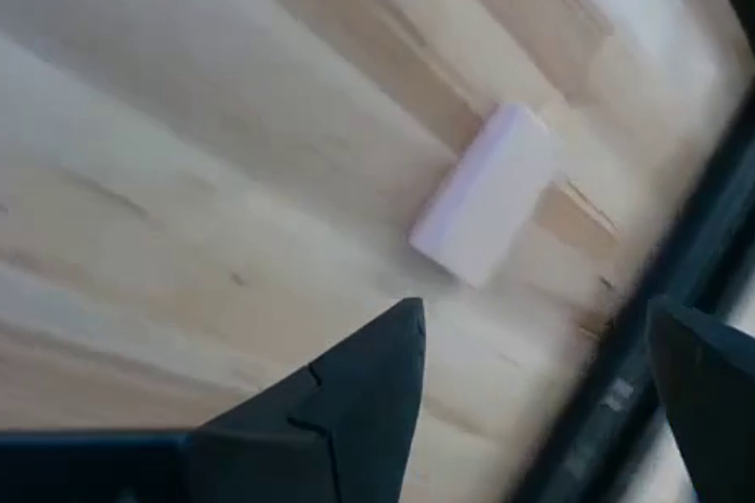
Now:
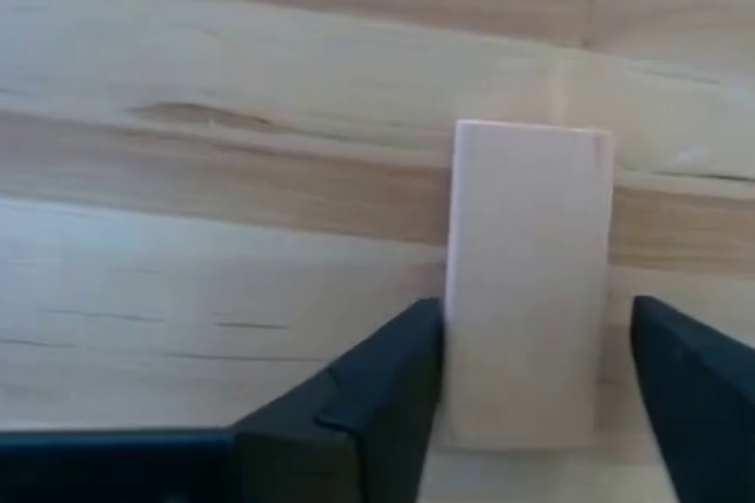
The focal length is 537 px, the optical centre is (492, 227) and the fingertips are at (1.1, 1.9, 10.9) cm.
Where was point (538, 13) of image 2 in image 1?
[558, 68]
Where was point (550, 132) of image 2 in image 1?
[545, 133]
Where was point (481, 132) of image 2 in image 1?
[530, 118]
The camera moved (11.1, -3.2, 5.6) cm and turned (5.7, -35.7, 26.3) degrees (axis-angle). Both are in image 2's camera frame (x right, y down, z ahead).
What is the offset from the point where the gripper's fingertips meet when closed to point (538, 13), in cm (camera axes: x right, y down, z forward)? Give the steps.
Match in image 1: (558, 68)
Lens distortion: small
Without the rotation = (558, 68) rotated by (-5.7, 35.7, -26.3) degrees = (861, -15)
Shift in x = 861 - 538 = 323 px
Pixels from centre = 861 - 492 = 369 px
Depth = (focal length * move right - pixels from centre * move ahead) / shift = (537 * 11.1 - 369 * 5.6) / 323 = (5960.7 - 2066.4) / 323 = 3894.3 / 323 = 12.1 cm
Right of the camera = (x - centre x) * depth / focal length = (538 - 492) * 12.1 / 537 = 1.0 cm
Down from the camera = (y - centre y) * depth / focal length = (13 - 227) * 12.1 / 537 = -4.8 cm
From the fingertips = (right, down, depth) - fingertips = (1.0, -4.8, 12.1) - (1.1, 1.9, 10.9) = (-0.1, -6.7, 1.2) cm
Would closing now pinch that exact spot? no
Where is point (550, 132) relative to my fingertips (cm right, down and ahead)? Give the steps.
Match in image 1: (545, 133)
Lens distortion: small
Without the rotation = (545, 133) rotated by (-5.7, 35.7, -26.3) degrees = (887, 61)
Shift in x = 887 - 550 = 337 px
Pixels from centre = 887 - 492 = 395 px
Depth = (focal length * move right - pixels from centre * move ahead) / shift = (537 * 11.1 - 395 * 5.6) / 337 = (5960.7 - 2212) / 337 = 3748.7 / 337 = 11.1 cm
Right of the camera = (x - centre x) * depth / focal length = (550 - 492) * 11.1 / 537 = 1.2 cm
Down from the camera = (y - centre y) * depth / focal length = (132 - 227) * 11.1 / 537 = -2.0 cm
From the fingertips = (right, down, depth) - fingertips = (1.2, -2.0, 11.1) - (1.1, 1.9, 10.9) = (0.1, -3.9, 0.2) cm
Would closing now pinch that exact spot? no
